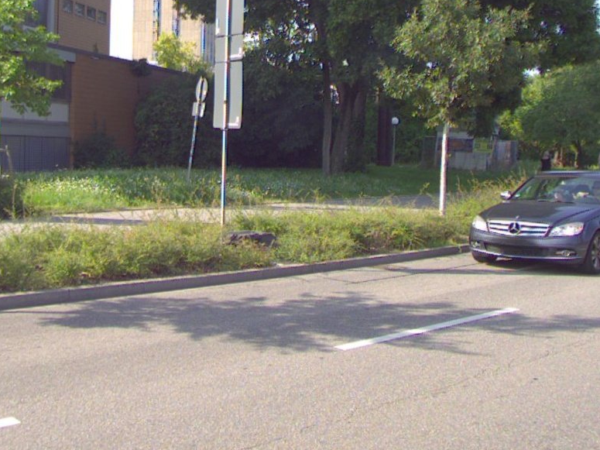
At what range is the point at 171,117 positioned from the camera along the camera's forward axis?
33040 millimetres

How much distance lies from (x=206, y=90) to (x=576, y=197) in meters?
29.4

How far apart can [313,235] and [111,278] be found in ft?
12.8

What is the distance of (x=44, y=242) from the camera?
353 inches

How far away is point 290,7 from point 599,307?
60.9 ft

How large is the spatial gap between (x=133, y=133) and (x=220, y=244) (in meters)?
24.3

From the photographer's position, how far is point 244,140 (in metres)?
38.3

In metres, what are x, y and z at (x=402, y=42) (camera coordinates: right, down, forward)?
(1.88, -3.32, 14.95)

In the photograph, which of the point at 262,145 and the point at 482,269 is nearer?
the point at 482,269

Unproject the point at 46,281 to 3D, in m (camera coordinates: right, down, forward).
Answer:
(-2.80, 0.63, 8.24)

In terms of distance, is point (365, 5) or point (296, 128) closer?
point (365, 5)

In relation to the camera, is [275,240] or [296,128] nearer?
[275,240]

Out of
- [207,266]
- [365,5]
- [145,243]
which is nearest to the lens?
[145,243]

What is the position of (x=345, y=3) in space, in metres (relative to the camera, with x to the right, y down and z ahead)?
(1.32, -6.31, 23.07)

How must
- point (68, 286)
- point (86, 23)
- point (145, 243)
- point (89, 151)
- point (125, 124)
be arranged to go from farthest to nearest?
1. point (86, 23)
2. point (125, 124)
3. point (89, 151)
4. point (145, 243)
5. point (68, 286)

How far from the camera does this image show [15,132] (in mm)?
25750

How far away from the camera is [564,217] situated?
467 inches

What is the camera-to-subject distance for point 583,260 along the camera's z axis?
11785 millimetres

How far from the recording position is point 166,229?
10.1m

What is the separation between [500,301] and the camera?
9.03 metres

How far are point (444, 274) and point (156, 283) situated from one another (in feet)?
13.3

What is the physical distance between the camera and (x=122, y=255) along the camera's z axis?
30.0 ft

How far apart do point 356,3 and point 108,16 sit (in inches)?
1483
